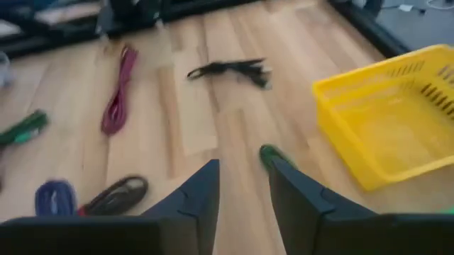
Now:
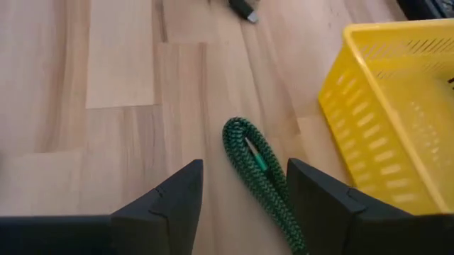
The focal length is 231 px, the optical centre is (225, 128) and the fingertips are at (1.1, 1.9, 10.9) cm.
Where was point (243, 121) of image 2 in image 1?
[270, 146]
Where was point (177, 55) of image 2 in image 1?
[227, 119]
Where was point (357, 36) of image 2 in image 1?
[322, 86]
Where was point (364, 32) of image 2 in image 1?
[325, 83]
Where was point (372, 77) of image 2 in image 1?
[334, 110]
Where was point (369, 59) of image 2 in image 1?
[334, 97]
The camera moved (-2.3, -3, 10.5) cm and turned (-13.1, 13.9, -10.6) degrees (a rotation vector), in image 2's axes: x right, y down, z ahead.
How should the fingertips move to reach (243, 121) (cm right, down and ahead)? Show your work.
In image 1: (270, 146)
Lens distortion: small
Corrected for the turn = (270, 146) rotated by (13.1, -13.9, 10.6) degrees = (214, 96)
Shift in x = 214 - 243 = -29 px
Pixels from centre = 214 - 225 = -11 px
Depth = (focal length * move right - pixels from centre * move ahead) / shift = (231 * (-2.3) - (-11) * 10.5) / (-29) = (-531.3 - (-115.5)) / (-29) = -415.8 / (-29) = 14.3 cm
Right of the camera = (x - centre x) * depth / focal length = (243 - 225) * 14.3 / 231 = 1.1 cm
Down from the camera = (y - centre y) * depth / focal length = (121 - 128) * 14.3 / 231 = -0.4 cm
Offset = (right, down, depth) - fingertips = (1.1, -0.4, 14.3) - (1.1, 1.9, 10.9) = (0.0, -2.3, 3.4) cm
Between the fingers? no
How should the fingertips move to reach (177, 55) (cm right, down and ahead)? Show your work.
In image 1: (227, 119)
Lens distortion: small
Corrected for the turn = (227, 119) rotated by (13.1, -13.9, 10.6) degrees = (176, 59)
Shift in y = 59 - 55 = 4 px, too small to triangulate
Estimated depth ~ 16.7 cm
Right of the camera = (x - centre x) * depth / focal length = (177 - 225) * 16.7 / 231 = -3.5 cm
Down from the camera = (y - centre y) * depth / focal length = (55 - 128) * 16.7 / 231 = -5.3 cm
Offset = (right, down, depth) - fingertips = (-3.5, -5.3, 16.7) - (1.1, 1.9, 10.9) = (-4.6, -7.2, 5.8) cm
Between the fingers? no
